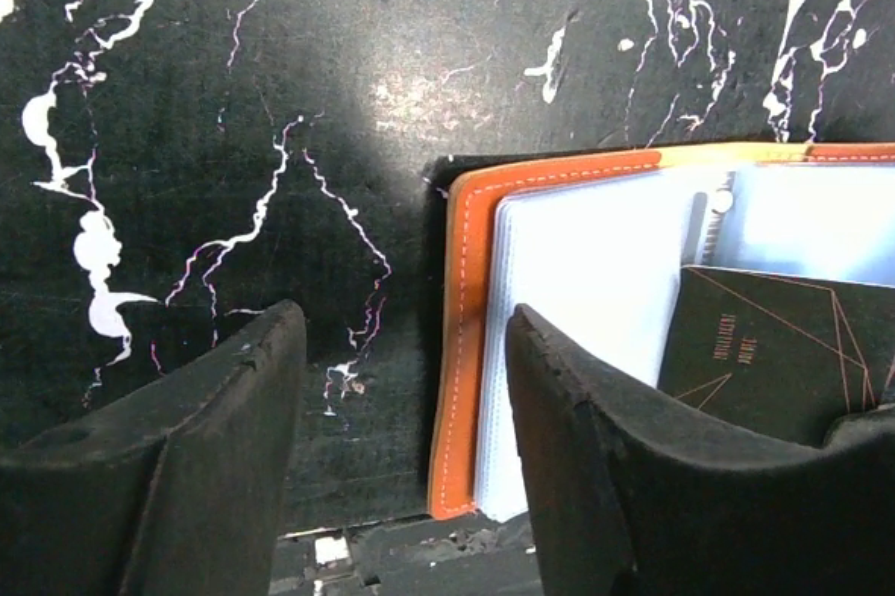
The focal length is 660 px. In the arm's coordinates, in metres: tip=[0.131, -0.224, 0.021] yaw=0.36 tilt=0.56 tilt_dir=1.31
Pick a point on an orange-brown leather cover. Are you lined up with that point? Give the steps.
Orange-brown leather cover: at (483, 185)
Where the gripper would land: (389, 299)
Offset right in the picture: about 0.019 m
Offset up in the picture: about 0.029 m
Picture right, in the arm's axes = (cos(yaw), sin(yaw)) = (cos(0.36), sin(0.36)) = (0.936, 0.352)
Picture up, in the arm's axes = (-sin(yaw), cos(yaw)) = (-0.352, 0.936)
Move = offset right * picture right + offset up * picture up = 0.019 * (0.936, 0.352) + 0.029 * (-0.352, 0.936) = (0.008, 0.034) m
New position = tip + move = (0.131, -0.224) + (0.008, 0.034) = (0.139, -0.190) m
Length of the move = sqrt(0.008^2 + 0.034^2) = 0.035 m
Lined up (within 0.02 m)? 0.035 >= 0.02, so no
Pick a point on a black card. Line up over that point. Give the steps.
Black card: at (783, 341)
Where the gripper would land: (389, 299)
Offset right in the picture: about 0.097 m
Offset up in the picture: about -0.015 m
Picture right, in the arm's axes = (cos(yaw), sin(yaw)) = (cos(0.36), sin(0.36)) = (0.936, 0.352)
Picture up, in the arm's axes = (-sin(yaw), cos(yaw)) = (-0.352, 0.936)
Move = offset right * picture right + offset up * picture up = 0.097 * (0.936, 0.352) + (-0.015) * (-0.352, 0.936) = (0.096, 0.020) m
New position = tip + move = (0.131, -0.224) + (0.096, 0.020) = (0.227, -0.204) m
Length of the move = sqrt(0.096^2 + 0.020^2) = 0.098 m
Lined up before moving (within 0.02 m)? 0.098 >= 0.02, so no
